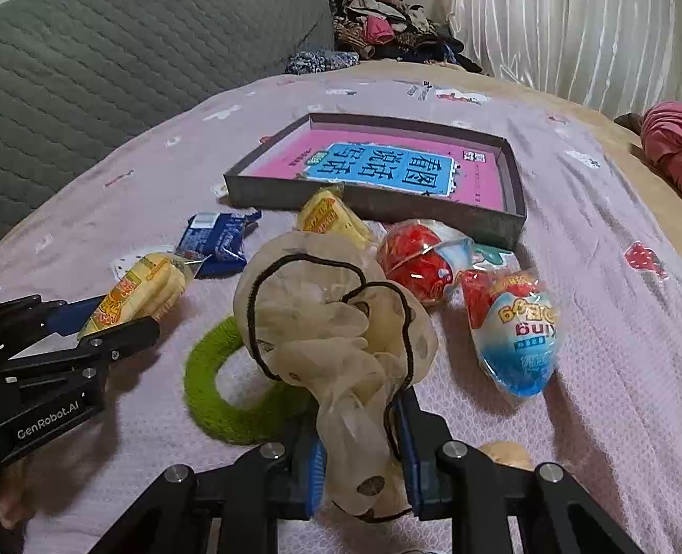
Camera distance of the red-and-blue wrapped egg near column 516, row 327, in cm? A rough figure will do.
About 13 cm
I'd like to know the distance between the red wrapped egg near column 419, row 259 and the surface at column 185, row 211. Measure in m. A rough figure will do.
About 0.27 m
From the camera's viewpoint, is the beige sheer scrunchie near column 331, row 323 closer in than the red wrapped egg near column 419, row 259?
Yes
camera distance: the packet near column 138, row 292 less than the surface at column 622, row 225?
Yes
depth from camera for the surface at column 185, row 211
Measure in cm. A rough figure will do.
About 32 cm
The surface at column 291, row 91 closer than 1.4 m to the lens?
Yes
